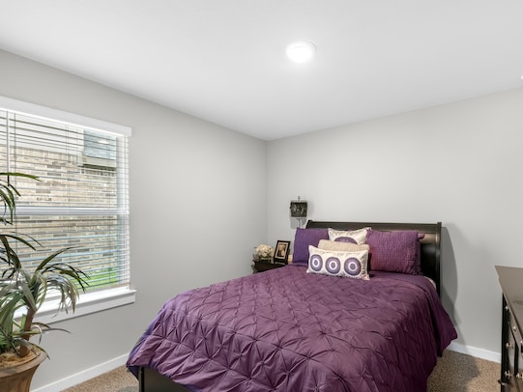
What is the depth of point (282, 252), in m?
3.82
